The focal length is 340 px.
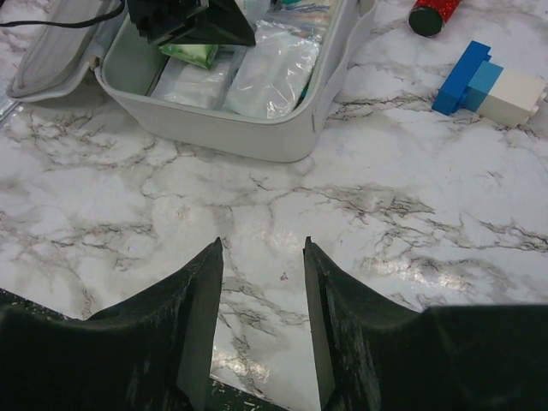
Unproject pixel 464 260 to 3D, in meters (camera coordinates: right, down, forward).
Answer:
(0.167, 0.047, 0.297)

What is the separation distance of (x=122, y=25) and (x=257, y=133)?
0.19 meters

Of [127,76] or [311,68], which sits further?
[127,76]

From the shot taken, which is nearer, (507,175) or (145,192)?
(507,175)

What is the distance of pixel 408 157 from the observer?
0.33m

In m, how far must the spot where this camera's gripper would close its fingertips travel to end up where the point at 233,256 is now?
0.19

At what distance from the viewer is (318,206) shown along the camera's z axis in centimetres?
33.5

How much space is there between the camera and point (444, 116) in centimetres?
33.7

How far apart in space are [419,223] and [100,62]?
1.131 ft

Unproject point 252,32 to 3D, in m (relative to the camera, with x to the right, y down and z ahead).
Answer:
(-0.022, -0.161, 0.309)

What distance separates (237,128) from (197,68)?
13.2cm

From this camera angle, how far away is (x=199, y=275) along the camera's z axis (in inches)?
4.18

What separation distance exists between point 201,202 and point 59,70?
19.0 centimetres

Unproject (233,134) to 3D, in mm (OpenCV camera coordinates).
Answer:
(-40, -67, 311)

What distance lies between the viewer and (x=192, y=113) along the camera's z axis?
294 mm

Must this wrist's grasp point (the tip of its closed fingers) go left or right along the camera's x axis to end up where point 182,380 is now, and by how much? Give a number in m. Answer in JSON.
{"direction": "left", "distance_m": 0.018}

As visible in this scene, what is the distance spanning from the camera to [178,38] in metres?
0.27

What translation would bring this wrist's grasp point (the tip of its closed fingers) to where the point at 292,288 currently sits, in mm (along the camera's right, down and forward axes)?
(21, 57, 168)

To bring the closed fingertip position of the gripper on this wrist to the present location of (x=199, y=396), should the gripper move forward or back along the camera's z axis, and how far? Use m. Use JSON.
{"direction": "back", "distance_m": 0.043}

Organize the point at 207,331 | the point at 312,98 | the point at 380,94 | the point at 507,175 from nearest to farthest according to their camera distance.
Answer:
the point at 207,331
the point at 312,98
the point at 507,175
the point at 380,94

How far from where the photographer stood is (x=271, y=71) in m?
0.33

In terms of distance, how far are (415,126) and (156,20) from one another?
0.839 feet

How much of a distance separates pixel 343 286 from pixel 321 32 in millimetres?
313

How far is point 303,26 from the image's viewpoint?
13.66 inches

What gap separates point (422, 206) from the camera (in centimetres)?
31.6

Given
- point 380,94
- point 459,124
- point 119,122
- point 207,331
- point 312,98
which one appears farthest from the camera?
point 119,122
